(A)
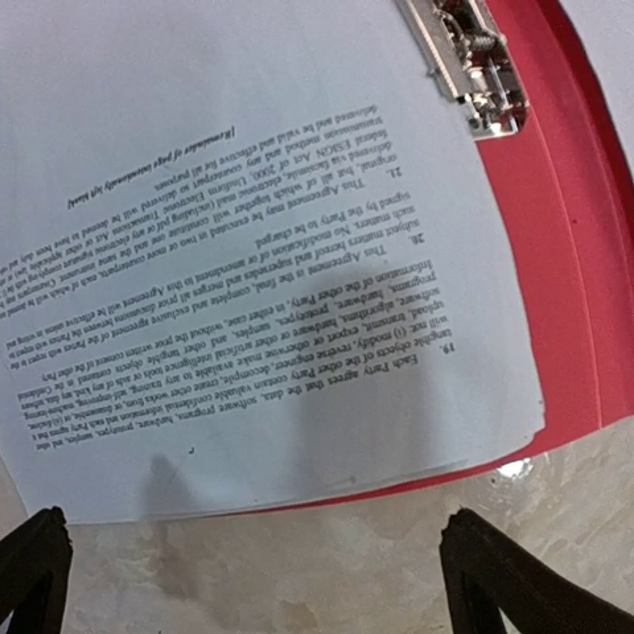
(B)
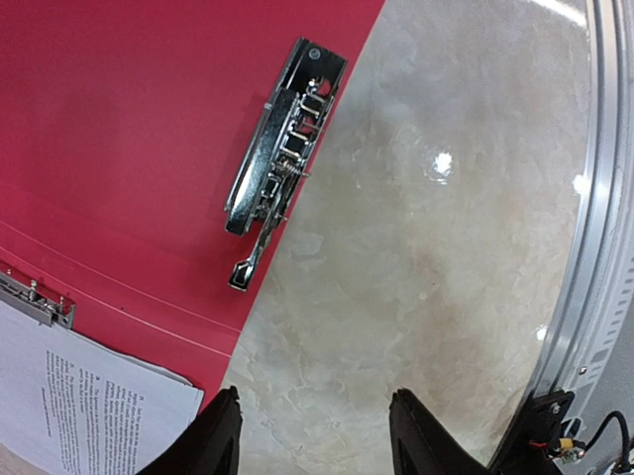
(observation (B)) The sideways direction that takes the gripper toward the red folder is left.
